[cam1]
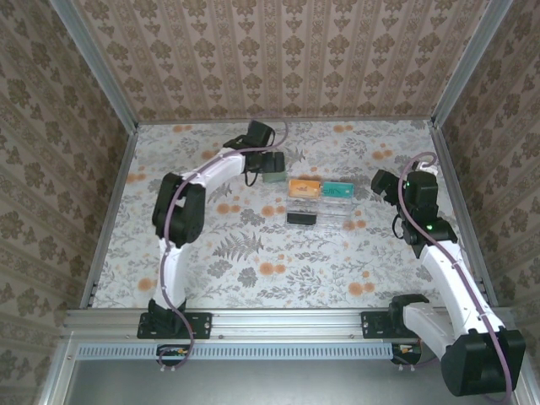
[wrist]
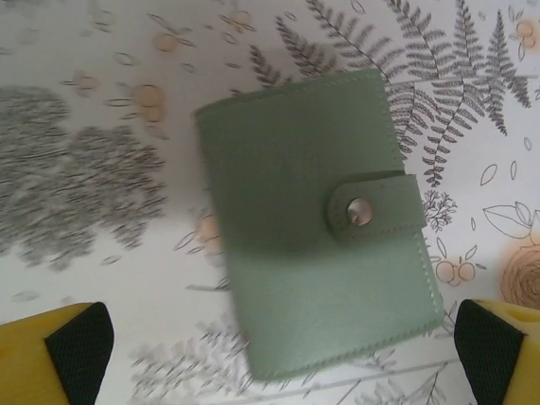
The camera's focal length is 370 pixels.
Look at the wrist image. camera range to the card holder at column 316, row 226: 14 centimetres
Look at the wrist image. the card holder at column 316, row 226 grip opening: 8 centimetres
